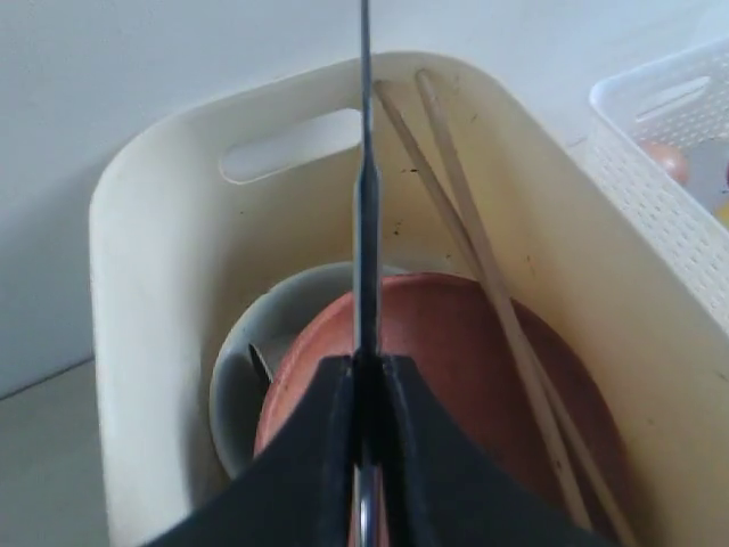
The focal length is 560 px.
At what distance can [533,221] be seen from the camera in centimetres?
23.5

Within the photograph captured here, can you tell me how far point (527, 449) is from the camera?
0.212 metres

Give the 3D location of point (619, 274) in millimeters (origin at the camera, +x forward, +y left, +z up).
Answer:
(198, -90, -9)

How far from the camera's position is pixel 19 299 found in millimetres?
283

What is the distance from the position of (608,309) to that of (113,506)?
17.2 cm

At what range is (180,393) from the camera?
235mm

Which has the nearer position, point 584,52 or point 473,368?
point 473,368

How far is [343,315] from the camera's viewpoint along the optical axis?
0.691ft

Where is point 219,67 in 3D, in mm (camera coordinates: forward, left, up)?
(234, 59, 75)

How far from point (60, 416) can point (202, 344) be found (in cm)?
9.4

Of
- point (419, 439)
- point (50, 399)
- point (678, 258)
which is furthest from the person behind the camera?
point (50, 399)

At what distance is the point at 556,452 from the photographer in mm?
203

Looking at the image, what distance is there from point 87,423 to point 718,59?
41.2 centimetres

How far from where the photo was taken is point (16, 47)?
0.196 m

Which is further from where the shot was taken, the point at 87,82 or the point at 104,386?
the point at 87,82

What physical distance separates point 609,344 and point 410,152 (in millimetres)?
131

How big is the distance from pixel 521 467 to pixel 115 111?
0.688 feet

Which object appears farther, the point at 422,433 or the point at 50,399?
the point at 50,399

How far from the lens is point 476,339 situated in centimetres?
22.7

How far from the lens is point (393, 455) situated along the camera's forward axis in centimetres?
8.1

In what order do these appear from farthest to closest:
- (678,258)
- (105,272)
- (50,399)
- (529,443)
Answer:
1. (50,399)
2. (678,258)
3. (529,443)
4. (105,272)

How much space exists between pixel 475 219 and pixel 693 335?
0.104 metres

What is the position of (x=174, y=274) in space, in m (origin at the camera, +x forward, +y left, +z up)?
(0.265, 0.088, -0.012)
